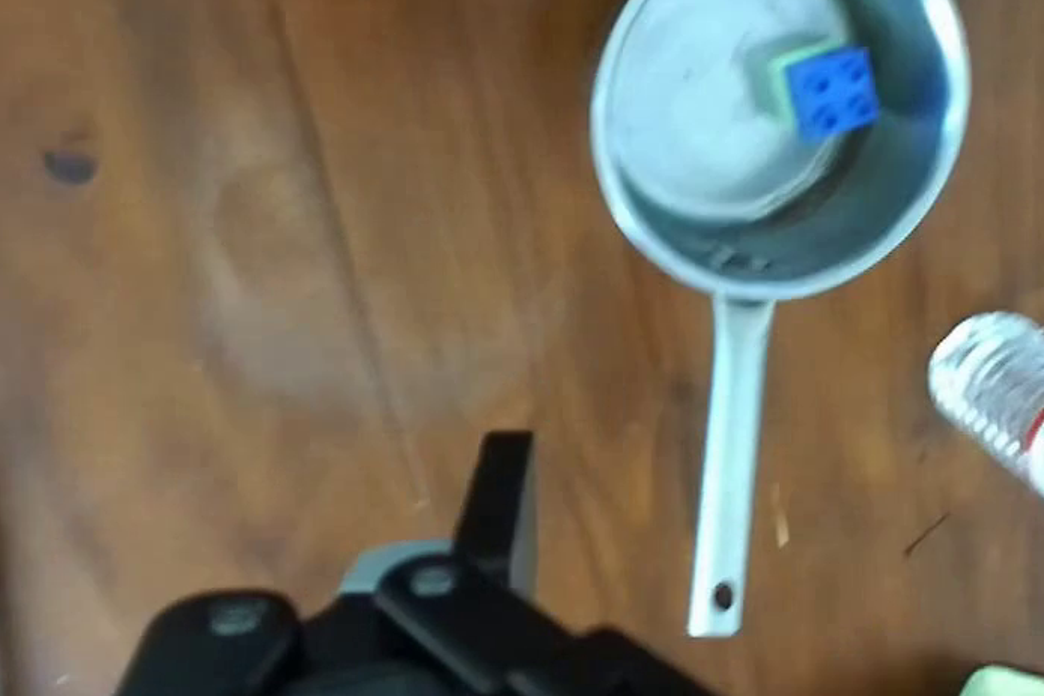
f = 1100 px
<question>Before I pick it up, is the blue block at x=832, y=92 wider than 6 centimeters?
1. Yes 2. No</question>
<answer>2</answer>
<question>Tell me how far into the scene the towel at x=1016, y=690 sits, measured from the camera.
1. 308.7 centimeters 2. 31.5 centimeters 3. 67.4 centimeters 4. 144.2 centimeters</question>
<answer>3</answer>
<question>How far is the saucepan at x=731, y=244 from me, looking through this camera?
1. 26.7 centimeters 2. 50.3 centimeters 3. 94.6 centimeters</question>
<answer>2</answer>
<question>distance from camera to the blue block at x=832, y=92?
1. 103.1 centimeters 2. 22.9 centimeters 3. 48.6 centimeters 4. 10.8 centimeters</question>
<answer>3</answer>
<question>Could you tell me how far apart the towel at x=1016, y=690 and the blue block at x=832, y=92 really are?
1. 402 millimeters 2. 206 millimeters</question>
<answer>1</answer>
